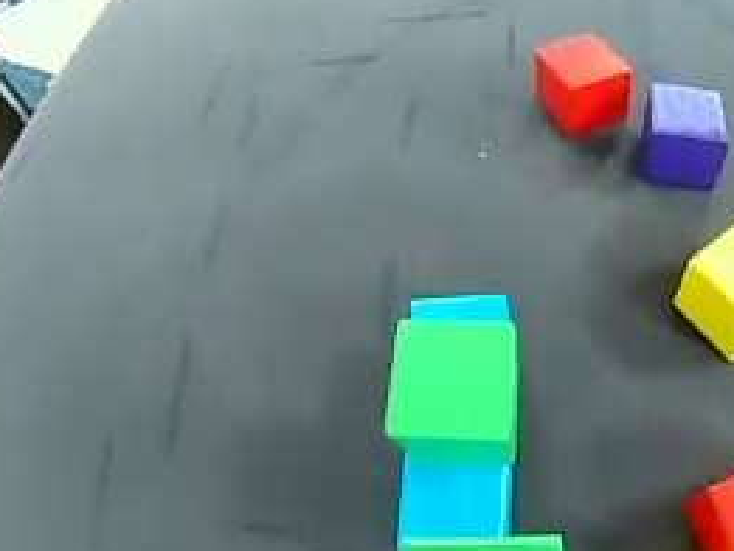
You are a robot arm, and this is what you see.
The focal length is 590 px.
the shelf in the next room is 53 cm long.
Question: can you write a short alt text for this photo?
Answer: brightly coloured blocks sit on a dark, scuffed surface.

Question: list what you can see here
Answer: red, purple, yellow, green and blue blocks on a dark surface

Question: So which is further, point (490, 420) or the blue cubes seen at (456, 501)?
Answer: blue cubes seen at (456, 501)

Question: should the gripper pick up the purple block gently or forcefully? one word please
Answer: gently

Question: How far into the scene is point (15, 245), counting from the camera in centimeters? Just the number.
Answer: 32

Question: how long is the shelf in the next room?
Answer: 53 cm

